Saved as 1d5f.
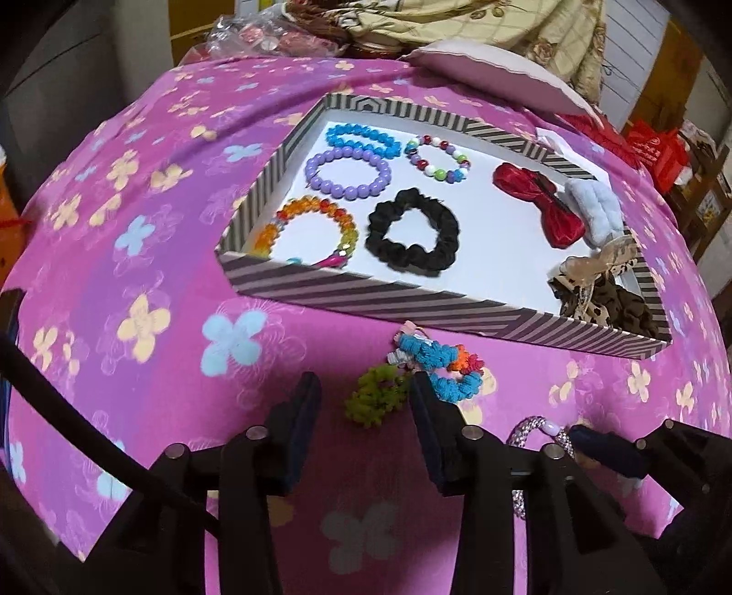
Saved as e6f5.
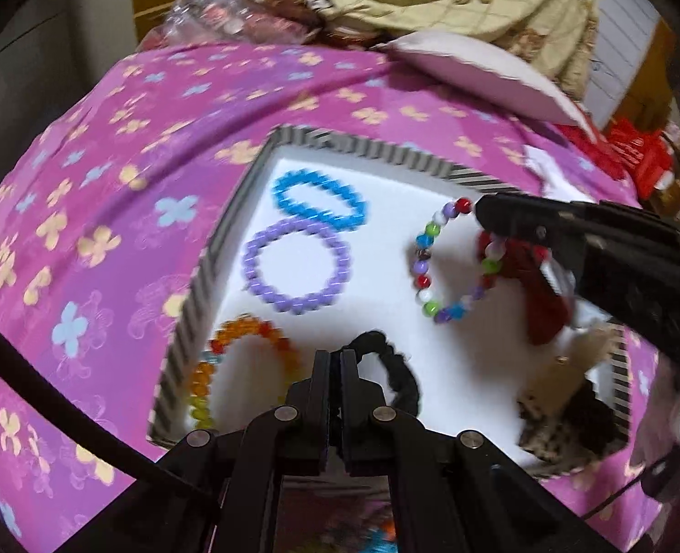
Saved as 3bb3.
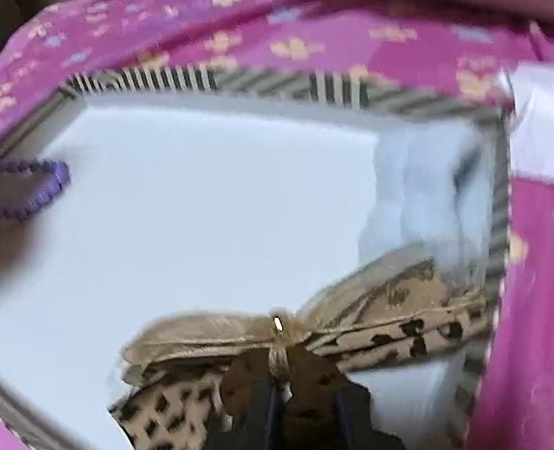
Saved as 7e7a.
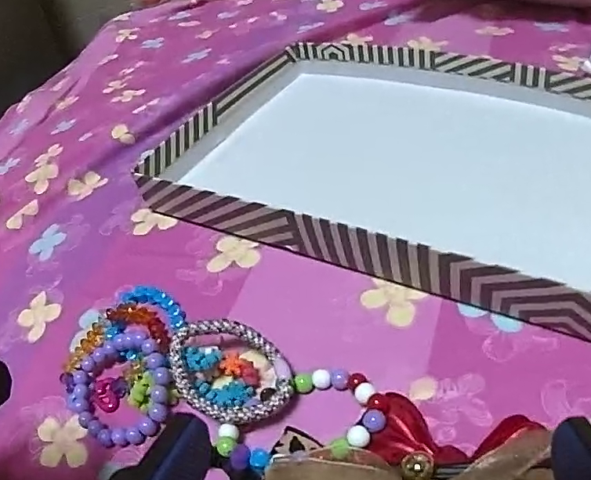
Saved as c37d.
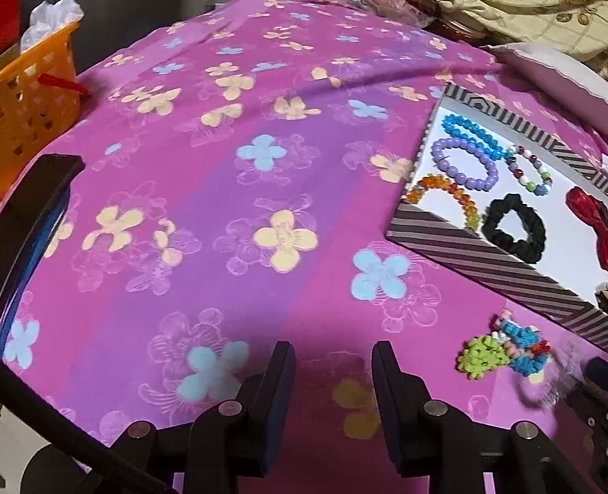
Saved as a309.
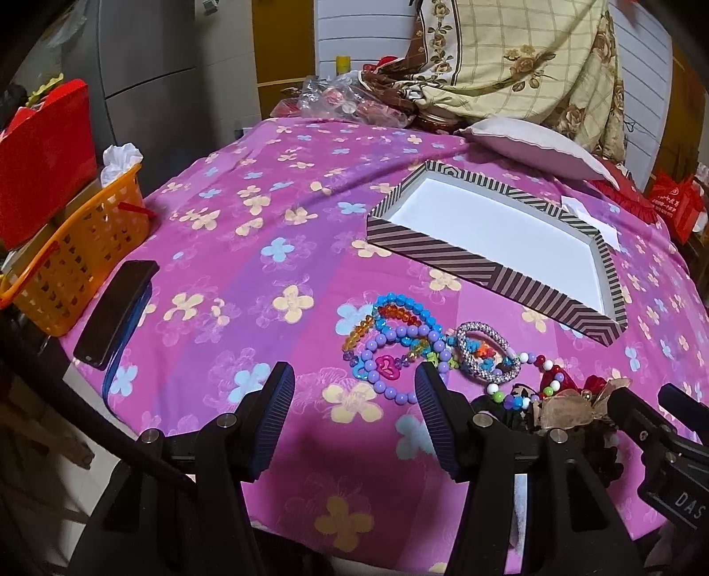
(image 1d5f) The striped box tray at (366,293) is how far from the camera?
The z-distance from the camera to the striped box tray at (366,293) is 12.6 centimeters.
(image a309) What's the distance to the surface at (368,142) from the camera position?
The picture puts the surface at (368,142) at a depth of 58.1 centimeters.
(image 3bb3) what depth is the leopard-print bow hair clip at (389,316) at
The camera sees the leopard-print bow hair clip at (389,316) at a depth of 13.9 centimeters.
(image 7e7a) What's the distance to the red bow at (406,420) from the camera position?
The range from the camera to the red bow at (406,420) is 19.2 centimeters.
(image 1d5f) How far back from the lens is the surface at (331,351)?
The range from the camera to the surface at (331,351) is 13.9 centimeters.
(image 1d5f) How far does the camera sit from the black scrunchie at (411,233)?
The black scrunchie at (411,233) sits 18.2 centimeters from the camera.
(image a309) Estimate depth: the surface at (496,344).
Along the camera's viewing axis, the surface at (496,344) is 22.1 centimeters out.
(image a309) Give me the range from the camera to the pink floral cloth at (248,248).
Seen from the camera, the pink floral cloth at (248,248) lies at a depth of 31.0 centimeters.
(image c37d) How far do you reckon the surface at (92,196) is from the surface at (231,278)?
As the crow flies, the surface at (92,196) to the surface at (231,278) is 14.8 centimeters.
